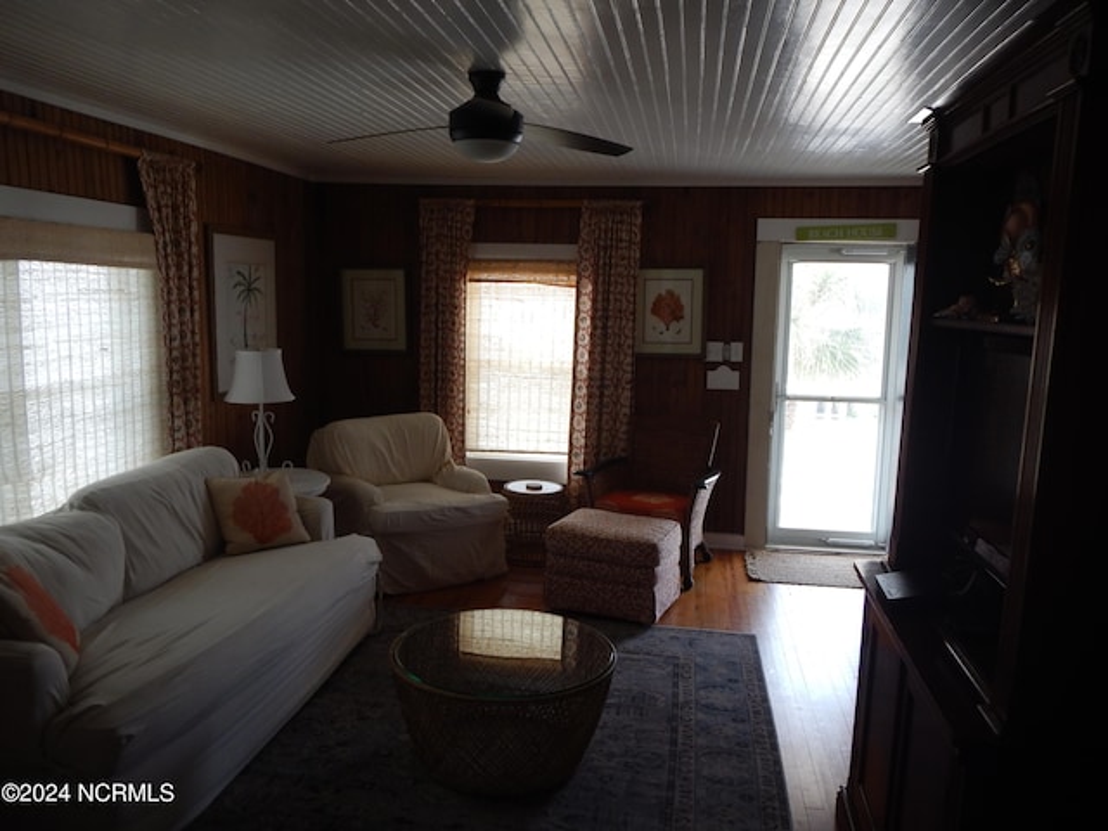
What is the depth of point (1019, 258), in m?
2.010
